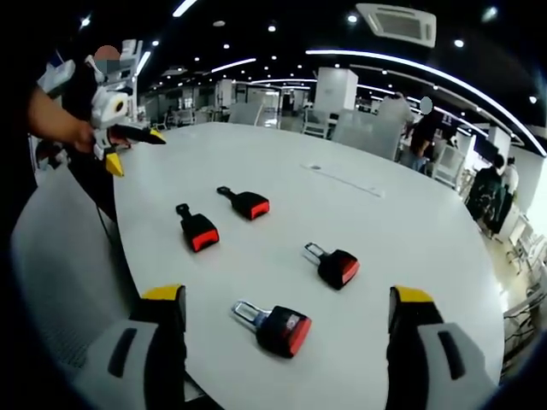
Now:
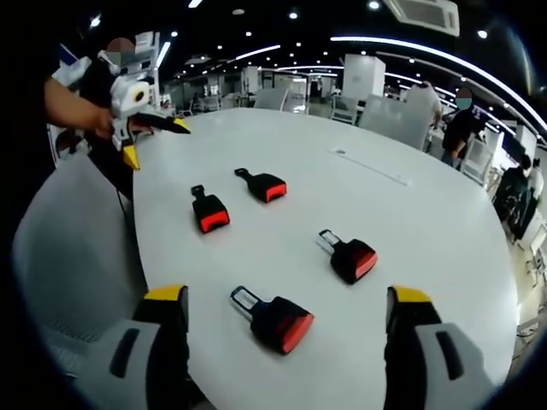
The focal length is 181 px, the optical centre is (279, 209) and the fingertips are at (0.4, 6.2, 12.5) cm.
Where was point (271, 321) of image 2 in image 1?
[275, 329]
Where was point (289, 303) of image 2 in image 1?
[288, 311]
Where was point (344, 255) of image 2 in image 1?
[329, 264]
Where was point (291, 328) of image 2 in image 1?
[294, 333]
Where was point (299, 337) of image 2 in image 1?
[301, 341]
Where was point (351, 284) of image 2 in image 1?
[338, 289]
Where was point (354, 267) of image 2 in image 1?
[340, 274]
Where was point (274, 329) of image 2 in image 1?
[279, 335]
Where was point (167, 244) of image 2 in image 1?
[160, 264]
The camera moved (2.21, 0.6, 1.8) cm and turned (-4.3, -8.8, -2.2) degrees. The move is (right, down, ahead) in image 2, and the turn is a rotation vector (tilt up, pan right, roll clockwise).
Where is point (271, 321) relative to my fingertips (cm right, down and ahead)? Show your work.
In image 1: (275, 329)
Lens distortion: noticeable, but triangulation still works here
Corrected for the turn = (275, 329) rotated by (4.3, 8.8, 2.2) degrees = (298, 311)
Disparity in x = 298 - 271 = 27 px
Pixels from centre = 298 - 279 = 19 px
Depth = (focal length × move right - pixels from centre × move ahead) / disparity = (181 × 2.21 - 19 × 1.8) / 27 = (400.01 - 34.2) / 27 = 365.81 / 27 = 13.5 cm
Right of the camera ≈ -0.7 cm
Down from the camera ≈ 9.7 cm
Offset = (right, down, depth) - fingertips = (-0.7, 9.7, 13.5) - (0.4, 6.2, 12.5) = (-1.1, 3.5, 1.0) cm
Between the fingers? no
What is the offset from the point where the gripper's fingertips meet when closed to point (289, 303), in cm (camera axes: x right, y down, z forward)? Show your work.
In image 1: (288, 311)
Lens distortion: noticeable, but triangulation still works here
Corrected for the turn = (288, 311) rotated by (4.3, 8.8, 2.2) degrees = (312, 296)
Disparity in x = 312 - 289 = 23 px
Pixels from centre = 312 - 279 = 33 px
Depth = (focal length × move right - pixels from centre × move ahead) / disparity = (181 × 2.21 - 33 × 1.8) / 23 = (400.01 - 59.4) / 23 = 340.61 / 23 = 14.8 cm
Right of the camera ≈ 0.9 cm
Down from the camera ≈ 8.6 cm
Offset = (right, down, depth) - fingertips = (0.9, 8.6, 14.8) - (0.4, 6.2, 12.5) = (0.5, 2.4, 2.3) cm
Between the fingers? no
